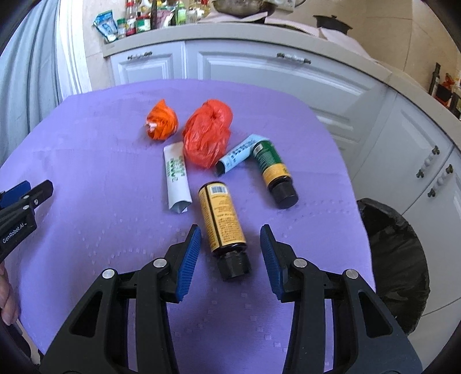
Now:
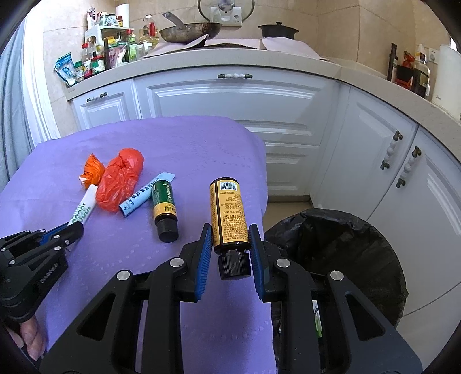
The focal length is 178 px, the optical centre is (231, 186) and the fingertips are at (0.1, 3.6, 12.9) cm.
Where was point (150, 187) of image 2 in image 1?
[250, 146]
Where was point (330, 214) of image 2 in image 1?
[381, 206]
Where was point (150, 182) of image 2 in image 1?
[245, 142]
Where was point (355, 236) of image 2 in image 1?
[396, 231]
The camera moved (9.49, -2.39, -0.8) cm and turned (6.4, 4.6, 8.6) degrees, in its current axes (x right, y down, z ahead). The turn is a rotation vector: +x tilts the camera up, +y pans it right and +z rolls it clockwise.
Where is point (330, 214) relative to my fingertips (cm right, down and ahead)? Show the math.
In image 1: (381, 206)
Lens distortion: too large to triangulate
Depth by eye ≈ 26.9 cm
Right of the camera ≈ 17.2 cm
Down from the camera ≈ 4.9 cm
From the fingertips = (right, down, depth) - fingertips = (17.2, 4.9, 26.9) - (0.1, 3.6, 12.9) = (17.1, 1.3, 14.0) cm
Would closing now pinch that exact spot? no
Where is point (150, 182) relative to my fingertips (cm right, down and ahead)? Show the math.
In image 1: (245, 142)
Lens distortion: too large to triangulate
Depth by eye ≈ 20.5 cm
Right of the camera ≈ -10.0 cm
Down from the camera ≈ -0.4 cm
From the fingertips = (right, down, depth) - fingertips = (-10.0, -0.4, 20.5) - (0.1, 3.6, 12.9) = (-10.1, -4.0, 7.6) cm
Would closing now pinch that exact spot? no
